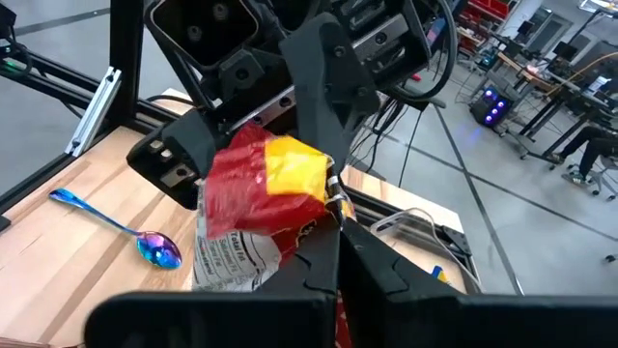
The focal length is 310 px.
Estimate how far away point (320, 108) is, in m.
0.134
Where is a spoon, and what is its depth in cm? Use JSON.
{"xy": [157, 247], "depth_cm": 41.2}
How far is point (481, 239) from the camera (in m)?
2.465
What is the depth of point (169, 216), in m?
0.473
